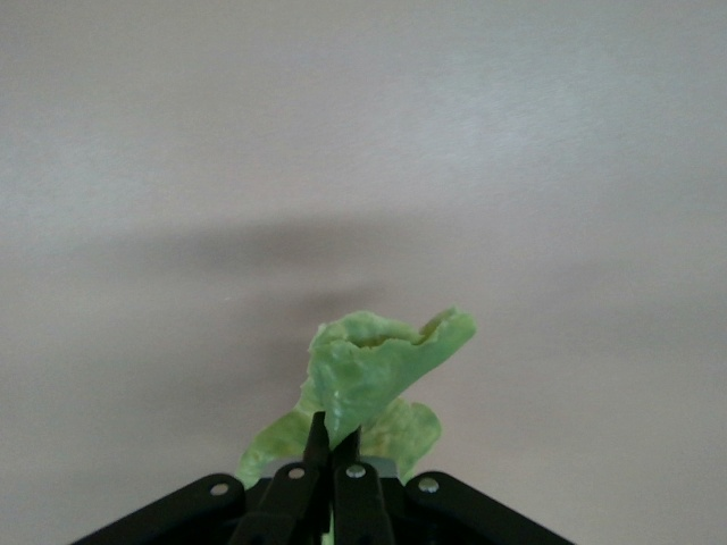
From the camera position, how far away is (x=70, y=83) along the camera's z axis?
25.4 centimetres

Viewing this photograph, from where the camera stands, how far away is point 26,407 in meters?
0.305

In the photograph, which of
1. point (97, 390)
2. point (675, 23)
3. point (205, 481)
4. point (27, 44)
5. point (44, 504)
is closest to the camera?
point (205, 481)

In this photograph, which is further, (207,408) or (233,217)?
(207,408)

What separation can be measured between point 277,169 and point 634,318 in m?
0.231

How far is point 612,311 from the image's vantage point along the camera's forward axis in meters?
0.263

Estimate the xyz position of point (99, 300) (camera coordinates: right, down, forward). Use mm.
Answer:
(-173, 17, 283)

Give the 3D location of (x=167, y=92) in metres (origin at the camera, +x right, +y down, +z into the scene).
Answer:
(-0.115, -0.105, 0.252)

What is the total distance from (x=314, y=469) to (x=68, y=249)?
0.804ft

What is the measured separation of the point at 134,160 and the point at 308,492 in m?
0.233

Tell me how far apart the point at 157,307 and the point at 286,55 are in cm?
17.4

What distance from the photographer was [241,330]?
28.1 cm

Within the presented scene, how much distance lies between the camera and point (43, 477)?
316 millimetres

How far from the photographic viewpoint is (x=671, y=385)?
0.271m

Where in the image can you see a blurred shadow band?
(341, 244)

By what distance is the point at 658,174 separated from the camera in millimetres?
245

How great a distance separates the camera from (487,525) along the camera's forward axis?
0.308 feet

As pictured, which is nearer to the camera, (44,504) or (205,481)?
(205,481)

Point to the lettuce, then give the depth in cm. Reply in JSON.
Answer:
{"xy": [375, 375], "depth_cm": 14.1}
